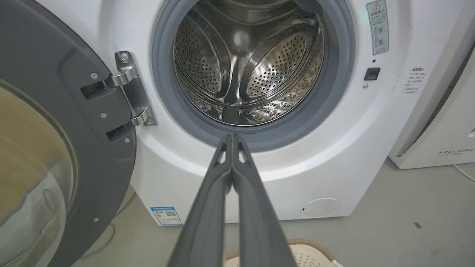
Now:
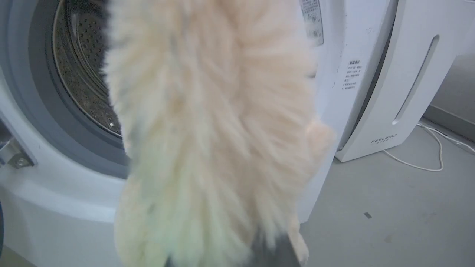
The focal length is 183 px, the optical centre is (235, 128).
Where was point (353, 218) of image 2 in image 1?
[399, 225]
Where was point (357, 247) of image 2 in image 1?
[398, 252]
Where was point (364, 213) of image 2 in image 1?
[414, 222]
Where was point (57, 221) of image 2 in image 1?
[162, 165]
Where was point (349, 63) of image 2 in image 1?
[412, 69]
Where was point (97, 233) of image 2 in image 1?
[183, 180]
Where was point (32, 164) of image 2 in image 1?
[155, 124]
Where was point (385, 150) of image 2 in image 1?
[455, 165]
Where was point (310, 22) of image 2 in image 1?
[376, 32]
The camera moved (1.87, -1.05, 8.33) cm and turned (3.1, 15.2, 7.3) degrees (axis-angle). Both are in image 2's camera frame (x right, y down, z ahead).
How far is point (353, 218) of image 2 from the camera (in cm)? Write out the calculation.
Same point in image 1: (399, 225)
Lens distortion: too large to triangulate
Estimated depth: about 58.0 cm
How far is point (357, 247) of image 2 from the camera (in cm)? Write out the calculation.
Same point in image 1: (398, 252)
Lens distortion: too large to triangulate
Estimated depth: about 50.5 cm
